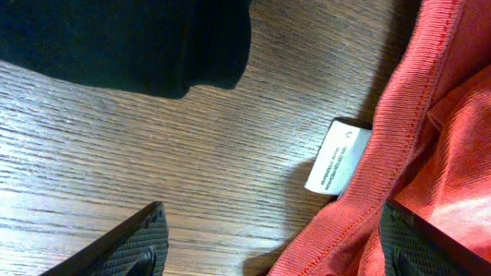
**Question:** I'm trying to aim at the red fabric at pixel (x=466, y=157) — tell me the sideways and up/down shift.
A: 63 millimeters to the left, then 16 millimeters up
B: 63 millimeters to the right, then 16 millimeters up
**Answer:** B

**Question:** Report the distance the red fabric lies ahead of the fingertips along the gripper's heading. Give it in millimetres.
**Answer:** 9 millimeters

**Question:** Vertically, in the gripper's view, how far is the dark garment at pixel (x=120, y=17) from the jaws' center line?
A: 64 millimeters down
B: 64 millimeters up
**Answer:** B

**Question:** The dark garment at pixel (x=120, y=17), left of the hand or right of it?
A: left
B: right
**Answer:** A

